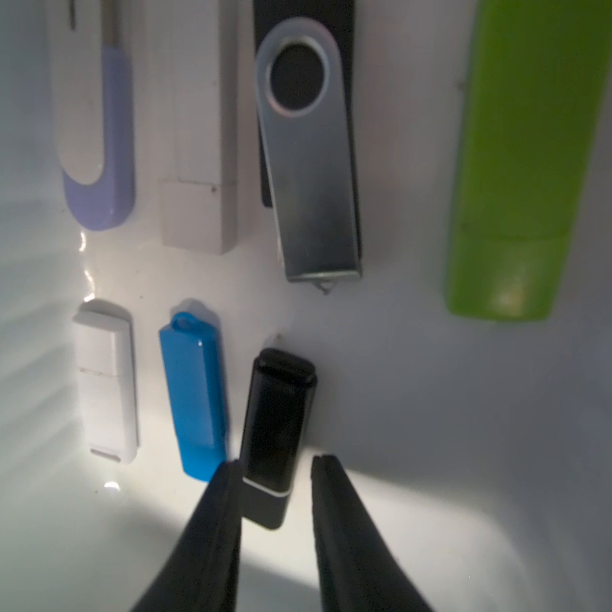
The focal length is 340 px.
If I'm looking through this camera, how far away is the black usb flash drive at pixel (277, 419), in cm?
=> Approx. 9.2cm
